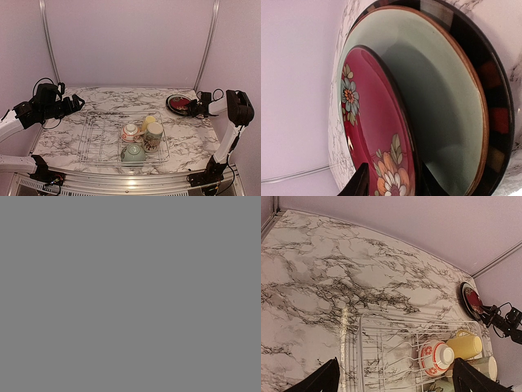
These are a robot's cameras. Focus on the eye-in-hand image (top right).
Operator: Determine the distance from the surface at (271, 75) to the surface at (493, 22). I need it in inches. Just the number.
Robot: 16.2
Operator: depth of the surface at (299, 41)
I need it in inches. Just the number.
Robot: 10.1
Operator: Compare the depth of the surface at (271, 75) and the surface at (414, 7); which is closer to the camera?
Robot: surface at (414, 7)
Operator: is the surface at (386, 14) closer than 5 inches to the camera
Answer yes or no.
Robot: yes
